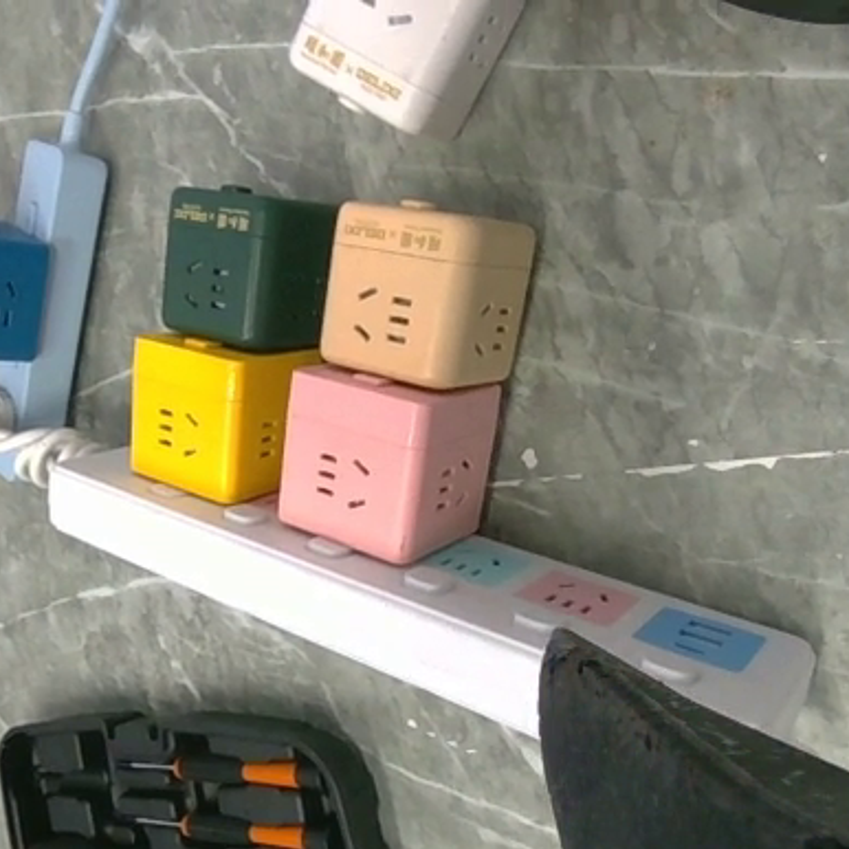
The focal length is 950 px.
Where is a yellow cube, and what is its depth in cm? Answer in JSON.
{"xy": [210, 386], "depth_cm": 37.3}
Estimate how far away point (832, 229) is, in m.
0.295
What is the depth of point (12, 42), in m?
0.519
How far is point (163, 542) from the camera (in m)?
0.382
